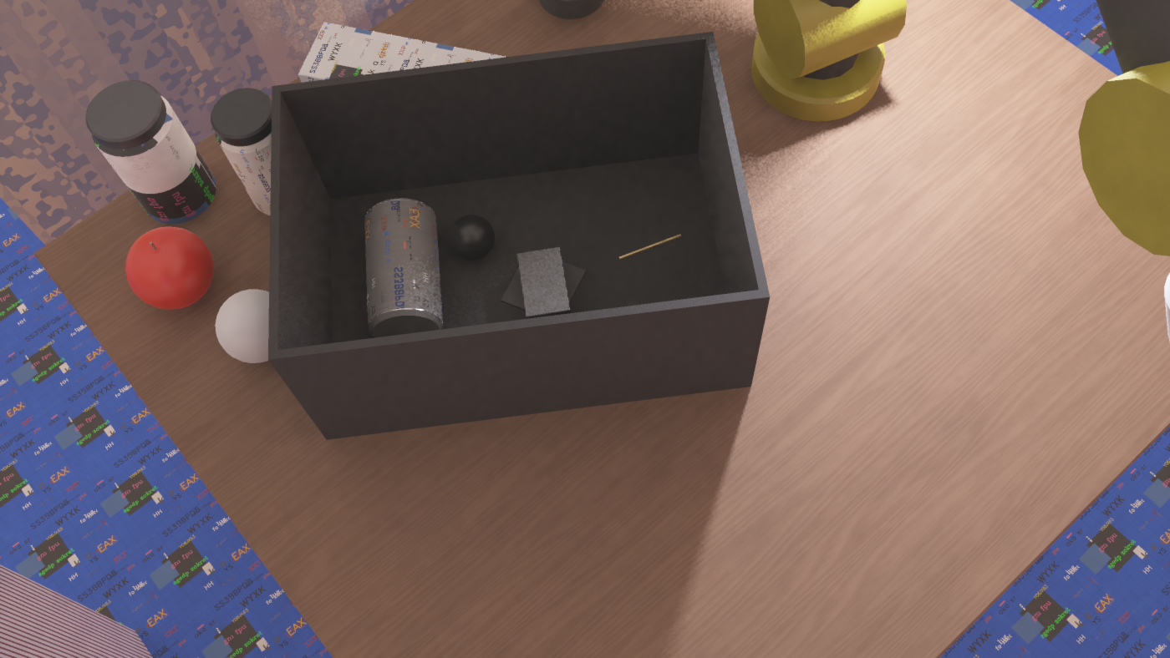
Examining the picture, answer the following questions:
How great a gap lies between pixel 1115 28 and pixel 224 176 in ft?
2.740

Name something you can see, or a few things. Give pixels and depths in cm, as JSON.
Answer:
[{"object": "ball", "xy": [245, 326], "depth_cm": 97.4}, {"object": "jar", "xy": [150, 151], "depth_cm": 99.7}]

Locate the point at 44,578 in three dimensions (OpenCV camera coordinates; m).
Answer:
(-0.898, 0.415, 1.858)

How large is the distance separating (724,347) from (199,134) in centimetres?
93.0

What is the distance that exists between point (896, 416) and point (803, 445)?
0.283 feet

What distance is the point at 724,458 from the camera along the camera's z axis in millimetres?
965

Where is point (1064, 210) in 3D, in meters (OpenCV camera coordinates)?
(0.453, -0.113, 1.057)

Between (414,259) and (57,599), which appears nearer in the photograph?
(414,259)

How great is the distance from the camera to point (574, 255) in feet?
3.473

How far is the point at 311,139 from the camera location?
101.5cm

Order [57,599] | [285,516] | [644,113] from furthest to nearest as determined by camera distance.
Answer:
[57,599] > [644,113] > [285,516]

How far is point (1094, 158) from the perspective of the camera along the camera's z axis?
0.609 m

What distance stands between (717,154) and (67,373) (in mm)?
1508

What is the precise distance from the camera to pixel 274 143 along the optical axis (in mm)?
928

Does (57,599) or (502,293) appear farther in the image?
(57,599)

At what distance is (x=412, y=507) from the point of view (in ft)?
3.147

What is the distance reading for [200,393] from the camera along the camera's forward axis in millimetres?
1017

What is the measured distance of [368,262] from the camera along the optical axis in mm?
1006
